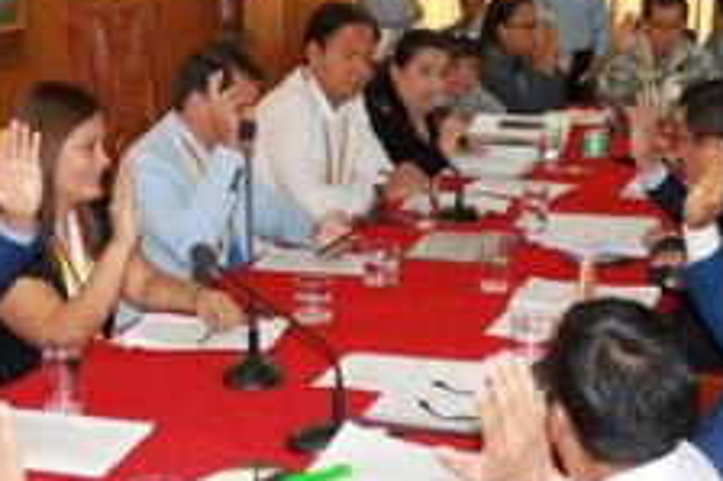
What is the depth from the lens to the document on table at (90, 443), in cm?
273.2
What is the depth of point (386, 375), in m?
3.18
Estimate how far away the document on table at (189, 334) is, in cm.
344.9
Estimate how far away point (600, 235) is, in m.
4.65
